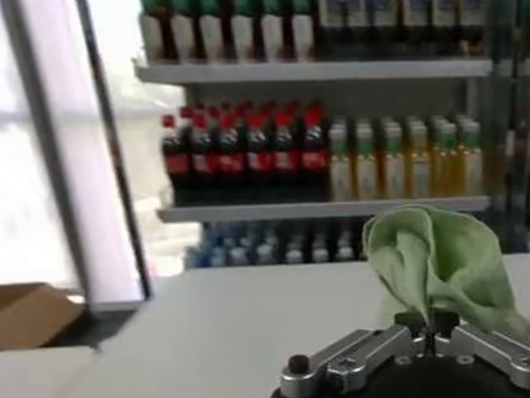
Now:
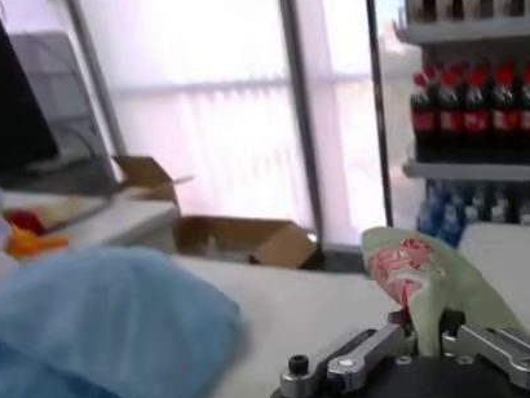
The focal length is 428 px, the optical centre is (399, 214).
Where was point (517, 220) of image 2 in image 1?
[284, 257]
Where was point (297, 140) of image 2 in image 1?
[45, 185]
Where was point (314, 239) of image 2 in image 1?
[79, 300]
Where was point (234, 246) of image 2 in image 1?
out of view
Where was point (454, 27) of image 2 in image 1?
[200, 69]
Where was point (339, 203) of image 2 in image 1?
[109, 255]
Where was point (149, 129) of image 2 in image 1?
out of view
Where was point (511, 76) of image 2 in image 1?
[263, 119]
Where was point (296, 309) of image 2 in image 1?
out of view
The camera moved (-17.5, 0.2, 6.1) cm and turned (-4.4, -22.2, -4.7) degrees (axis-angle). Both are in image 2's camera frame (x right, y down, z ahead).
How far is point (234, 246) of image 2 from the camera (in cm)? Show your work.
Match in image 1: out of view, so can't triangulate
Estimated depth: about 224.1 cm
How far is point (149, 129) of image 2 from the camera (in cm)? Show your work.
Match in image 1: out of view, so can't triangulate
Estimated depth: about 228.3 cm
